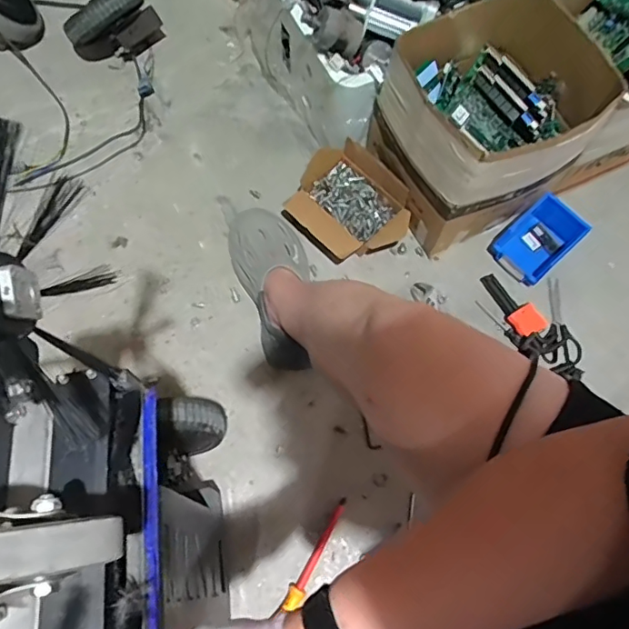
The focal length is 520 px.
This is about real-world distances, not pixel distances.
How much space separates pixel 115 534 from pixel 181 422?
0.33 meters

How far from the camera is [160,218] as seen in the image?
986 mm

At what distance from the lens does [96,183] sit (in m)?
1.01

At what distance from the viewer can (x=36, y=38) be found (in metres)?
1.07

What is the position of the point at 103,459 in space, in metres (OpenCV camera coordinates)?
(-0.181, 0.124, 0.444)

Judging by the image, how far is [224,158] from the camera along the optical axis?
103.0cm

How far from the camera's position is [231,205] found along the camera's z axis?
993 mm

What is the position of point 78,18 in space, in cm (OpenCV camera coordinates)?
(-43.4, -54.3, 98.6)

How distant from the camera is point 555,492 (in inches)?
12.96

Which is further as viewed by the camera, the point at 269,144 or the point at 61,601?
the point at 269,144

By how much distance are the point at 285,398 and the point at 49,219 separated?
536mm

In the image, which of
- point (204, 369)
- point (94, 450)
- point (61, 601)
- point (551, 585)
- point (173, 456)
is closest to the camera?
point (551, 585)

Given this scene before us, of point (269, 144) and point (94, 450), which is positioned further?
point (269, 144)

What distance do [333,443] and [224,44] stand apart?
831 millimetres

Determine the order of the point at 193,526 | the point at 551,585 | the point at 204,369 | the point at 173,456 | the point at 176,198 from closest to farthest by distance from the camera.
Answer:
the point at 551,585
the point at 193,526
the point at 173,456
the point at 204,369
the point at 176,198

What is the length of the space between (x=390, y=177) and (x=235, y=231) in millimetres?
286

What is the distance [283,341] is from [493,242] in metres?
0.43

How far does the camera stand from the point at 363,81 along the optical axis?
0.86 meters

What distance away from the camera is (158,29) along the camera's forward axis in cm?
108.5

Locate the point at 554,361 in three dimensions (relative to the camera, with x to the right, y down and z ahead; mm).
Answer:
(418, 82, 899)

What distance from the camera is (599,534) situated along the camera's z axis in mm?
314

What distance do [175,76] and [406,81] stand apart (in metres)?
0.53

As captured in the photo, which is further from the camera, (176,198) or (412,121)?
(176,198)
